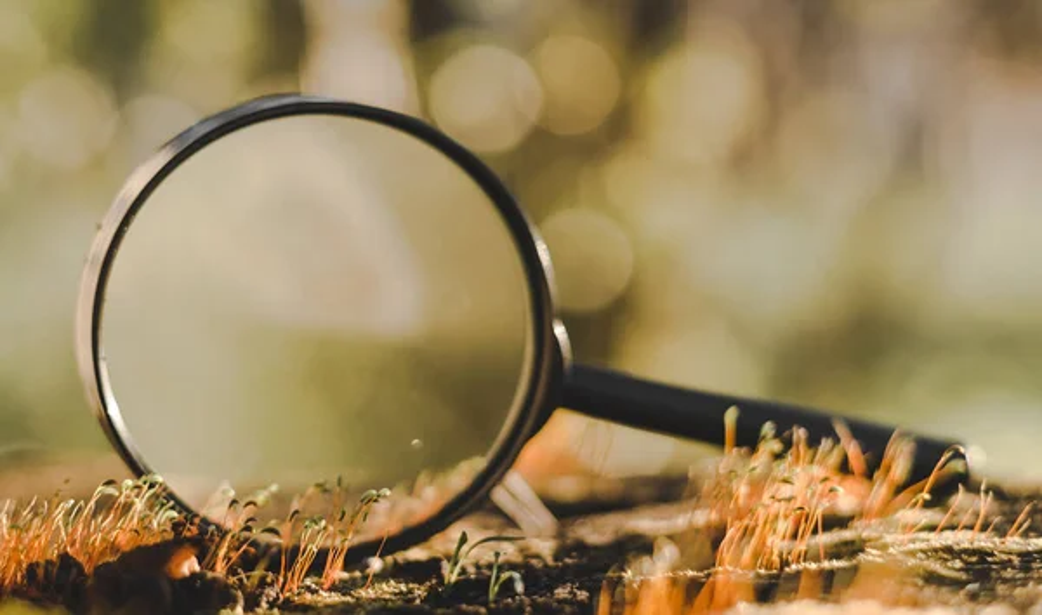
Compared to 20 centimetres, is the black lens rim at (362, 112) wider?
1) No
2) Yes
1) No
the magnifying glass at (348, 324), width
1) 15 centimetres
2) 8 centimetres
2) 8 centimetres
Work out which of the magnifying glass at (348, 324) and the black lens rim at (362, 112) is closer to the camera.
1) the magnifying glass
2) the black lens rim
2) the black lens rim
